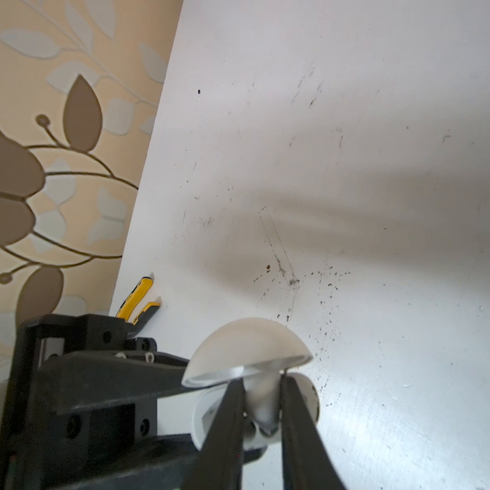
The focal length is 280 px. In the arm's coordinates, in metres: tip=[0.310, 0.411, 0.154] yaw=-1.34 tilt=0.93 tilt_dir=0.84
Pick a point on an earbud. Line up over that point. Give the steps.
Earbud: at (261, 409)
Spot straight below the gripper: (259, 394)
Offset right in the picture ≈ 0.002 m
Offset up in the picture ≈ -0.004 m
Picture right, in the arm's axes = (cos(yaw), sin(yaw)) = (cos(-1.34), sin(-1.34)) = (0.229, -0.973)
Picture up, in the arm's axes = (-sin(yaw), cos(yaw)) = (0.973, 0.229)
Move = offset right · picture right + offset up · picture up = 0.002 · (0.229, -0.973) + (-0.004) · (0.973, 0.229) = (-0.003, -0.003) m
Target = tip + move = (0.310, 0.411) + (-0.003, -0.003) = (0.307, 0.408) m
Length of the move = √((-0.003)² + (-0.003)²) = 0.004 m
Lined up before moving (within 0.02 m)? 0.004 < 0.02, so yes
